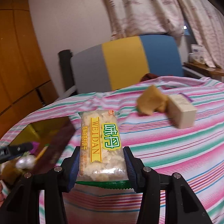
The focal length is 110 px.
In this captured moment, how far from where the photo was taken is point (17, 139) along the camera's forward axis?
304 millimetres

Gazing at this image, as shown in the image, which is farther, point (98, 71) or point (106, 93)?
point (98, 71)

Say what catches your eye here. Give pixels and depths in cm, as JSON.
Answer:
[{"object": "pale box", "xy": [182, 110], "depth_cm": 20.9}, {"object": "tan block", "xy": [151, 101], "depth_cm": 27.4}]

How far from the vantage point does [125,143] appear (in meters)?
0.227

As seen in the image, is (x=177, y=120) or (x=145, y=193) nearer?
(x=145, y=193)

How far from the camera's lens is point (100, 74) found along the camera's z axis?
0.979 meters

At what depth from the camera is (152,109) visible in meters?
0.293

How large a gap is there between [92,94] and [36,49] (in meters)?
1.302

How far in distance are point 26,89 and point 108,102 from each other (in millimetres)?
1054

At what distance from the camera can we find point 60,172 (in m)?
0.064

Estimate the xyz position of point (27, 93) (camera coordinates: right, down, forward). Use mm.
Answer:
(-931, -238, 891)

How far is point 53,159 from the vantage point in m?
0.207

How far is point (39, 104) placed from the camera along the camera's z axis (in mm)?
1071

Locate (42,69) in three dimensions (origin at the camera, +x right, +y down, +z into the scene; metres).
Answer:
(-0.933, -0.610, 1.154)

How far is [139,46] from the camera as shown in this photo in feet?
2.727

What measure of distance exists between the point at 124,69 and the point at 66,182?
98.1cm

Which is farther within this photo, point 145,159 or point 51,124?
point 51,124

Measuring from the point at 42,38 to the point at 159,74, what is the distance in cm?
158.6
